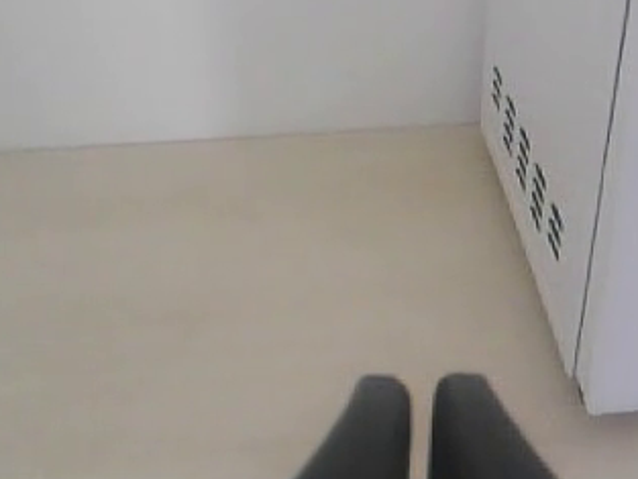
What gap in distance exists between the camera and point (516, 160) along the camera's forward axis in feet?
1.875

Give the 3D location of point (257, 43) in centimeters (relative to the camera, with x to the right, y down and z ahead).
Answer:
(-4.0, -12.9, 66.7)

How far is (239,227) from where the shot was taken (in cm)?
63.7

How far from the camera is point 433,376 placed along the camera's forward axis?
518 millimetres

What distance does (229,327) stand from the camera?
56.0 centimetres

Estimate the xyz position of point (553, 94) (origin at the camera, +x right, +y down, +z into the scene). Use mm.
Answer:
(116, -72, 486)

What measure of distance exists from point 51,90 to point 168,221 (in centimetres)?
12.3

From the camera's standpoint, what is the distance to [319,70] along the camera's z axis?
2.232 ft

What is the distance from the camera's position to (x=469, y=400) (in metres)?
0.111

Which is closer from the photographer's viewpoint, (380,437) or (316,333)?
(380,437)

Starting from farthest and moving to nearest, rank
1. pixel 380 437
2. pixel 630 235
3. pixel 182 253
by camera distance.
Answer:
pixel 182 253, pixel 630 235, pixel 380 437

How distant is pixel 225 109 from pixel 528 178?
0.796ft

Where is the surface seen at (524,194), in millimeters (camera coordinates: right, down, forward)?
(115, -25, 554)

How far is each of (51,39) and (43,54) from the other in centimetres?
1.2

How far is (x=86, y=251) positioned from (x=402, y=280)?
7.50 inches

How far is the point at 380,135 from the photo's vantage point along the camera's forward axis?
71.7 cm

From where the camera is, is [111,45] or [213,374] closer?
[213,374]

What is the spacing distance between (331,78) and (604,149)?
303 millimetres

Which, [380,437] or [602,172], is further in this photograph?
[602,172]

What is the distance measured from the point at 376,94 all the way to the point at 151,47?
0.496 ft

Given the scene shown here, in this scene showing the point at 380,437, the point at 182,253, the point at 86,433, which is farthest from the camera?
the point at 182,253

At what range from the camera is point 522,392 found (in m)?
0.505

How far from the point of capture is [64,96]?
2.246 feet
